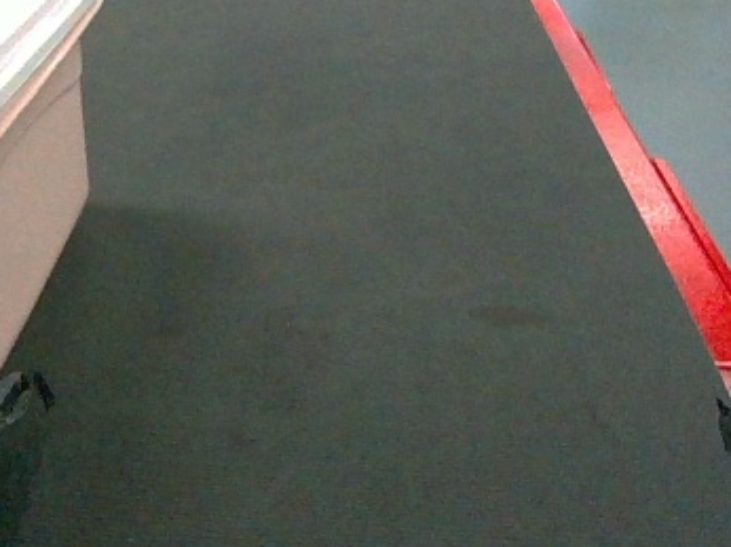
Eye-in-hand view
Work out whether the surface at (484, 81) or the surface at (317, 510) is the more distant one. The surface at (484, 81).
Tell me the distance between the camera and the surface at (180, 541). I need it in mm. 342 mm.
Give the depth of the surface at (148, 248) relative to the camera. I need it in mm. 502 mm.
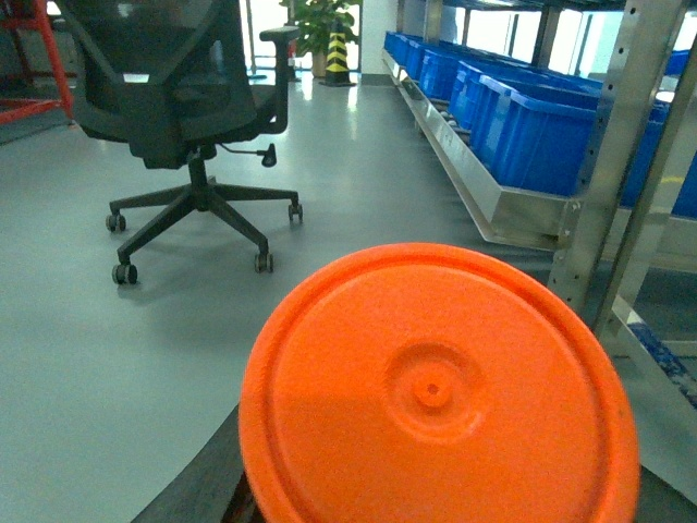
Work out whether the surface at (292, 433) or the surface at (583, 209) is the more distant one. The surface at (583, 209).
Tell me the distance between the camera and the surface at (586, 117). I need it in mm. 753 mm.
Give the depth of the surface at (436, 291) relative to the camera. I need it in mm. 67 mm.
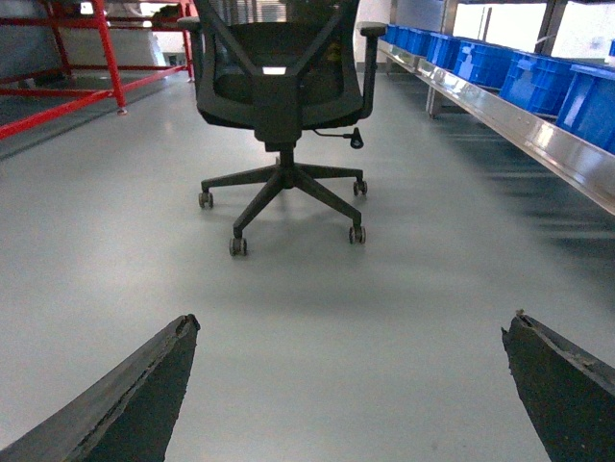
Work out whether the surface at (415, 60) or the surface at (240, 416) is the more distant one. The surface at (415, 60).
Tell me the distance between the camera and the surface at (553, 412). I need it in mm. 82 mm.
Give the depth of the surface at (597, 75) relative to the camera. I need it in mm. 915 mm.
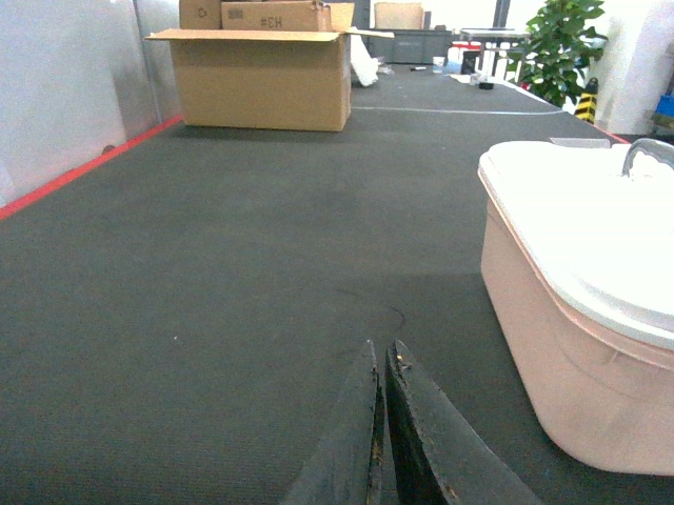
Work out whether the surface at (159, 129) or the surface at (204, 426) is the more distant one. The surface at (159, 129).
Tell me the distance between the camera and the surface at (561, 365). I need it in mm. 287 mm.
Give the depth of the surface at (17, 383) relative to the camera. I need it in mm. 382 mm.
